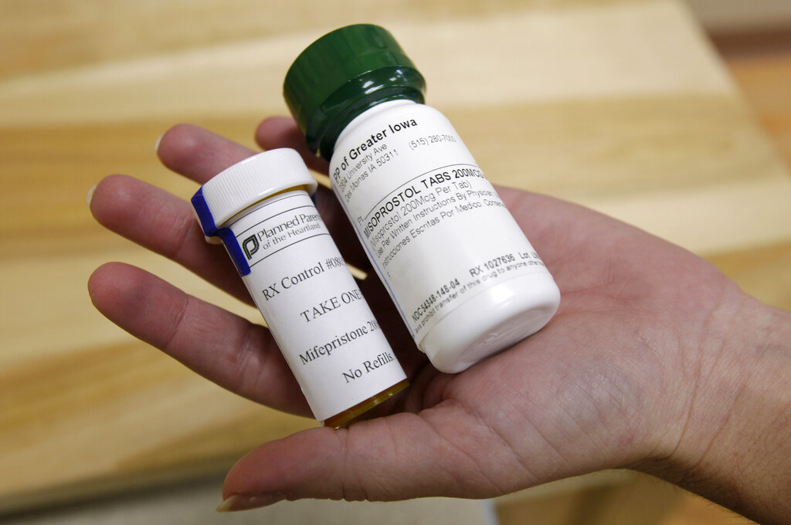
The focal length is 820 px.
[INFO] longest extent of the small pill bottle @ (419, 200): 8.6 cm
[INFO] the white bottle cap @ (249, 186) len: 2.8 cm
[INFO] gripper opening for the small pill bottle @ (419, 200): 3.2 cm
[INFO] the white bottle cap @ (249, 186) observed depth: 19.6 cm
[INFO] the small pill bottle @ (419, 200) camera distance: 19.2 cm
